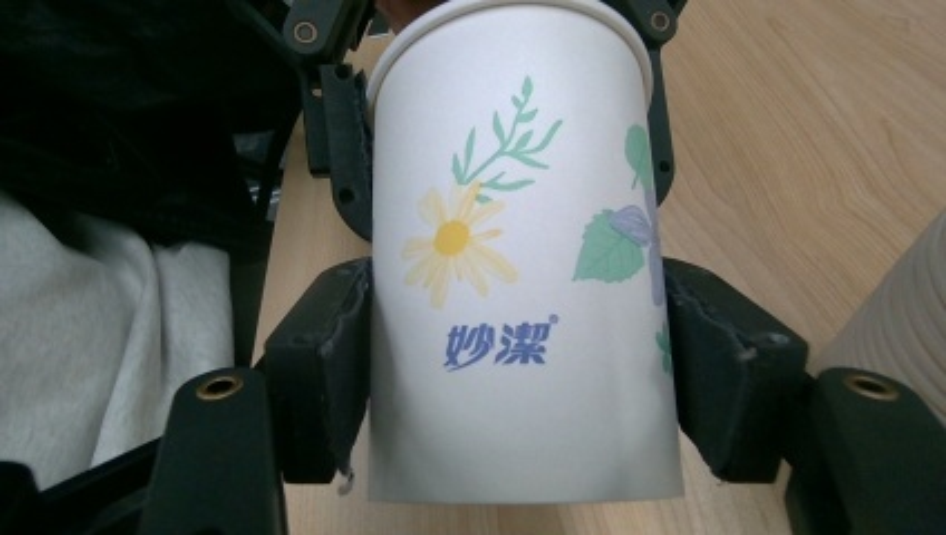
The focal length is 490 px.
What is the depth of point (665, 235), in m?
0.241
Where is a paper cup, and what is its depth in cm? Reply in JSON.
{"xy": [523, 413], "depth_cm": 6.7}
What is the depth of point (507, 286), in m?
0.072
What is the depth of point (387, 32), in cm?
42.1
